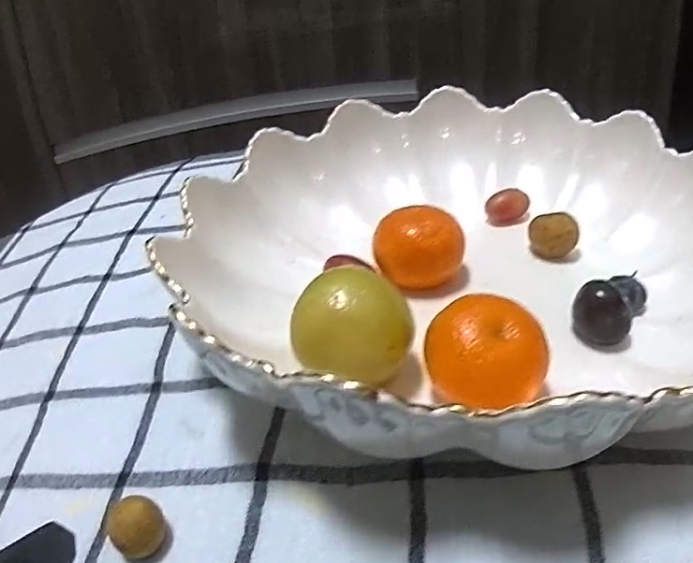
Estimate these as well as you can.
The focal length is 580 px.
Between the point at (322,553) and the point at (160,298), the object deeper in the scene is the point at (160,298).
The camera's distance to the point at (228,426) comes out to 23.4 cm.
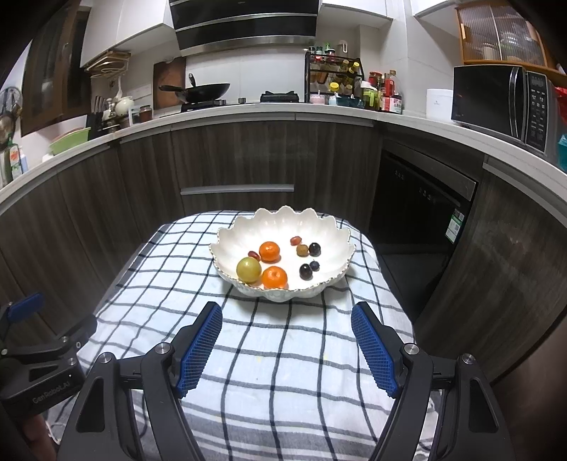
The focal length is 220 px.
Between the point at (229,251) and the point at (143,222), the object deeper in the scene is the point at (143,222).
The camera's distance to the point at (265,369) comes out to 27.2 cm.
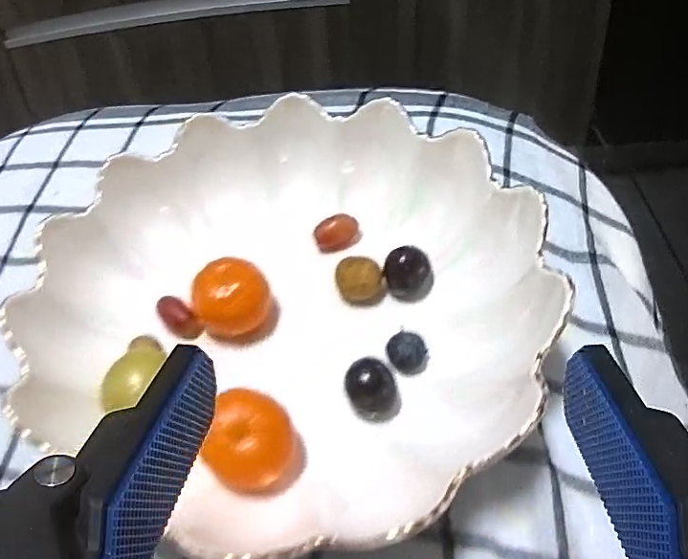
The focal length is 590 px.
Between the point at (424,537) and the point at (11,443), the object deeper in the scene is the point at (11,443).
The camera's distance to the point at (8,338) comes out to 26.7 cm.
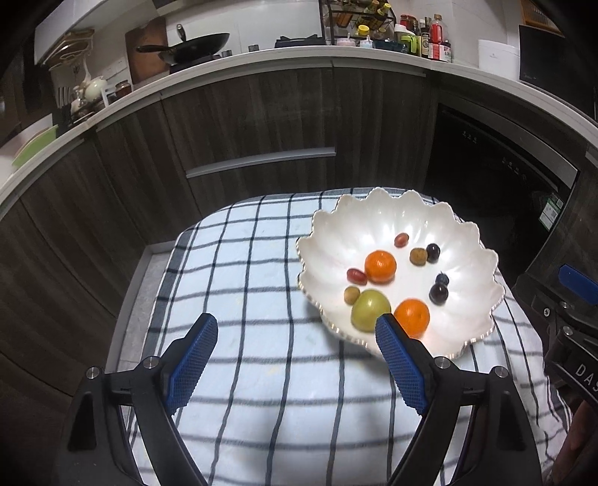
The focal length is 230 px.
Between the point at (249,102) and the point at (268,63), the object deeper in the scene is the point at (249,102).
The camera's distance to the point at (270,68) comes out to 55.0 cm.
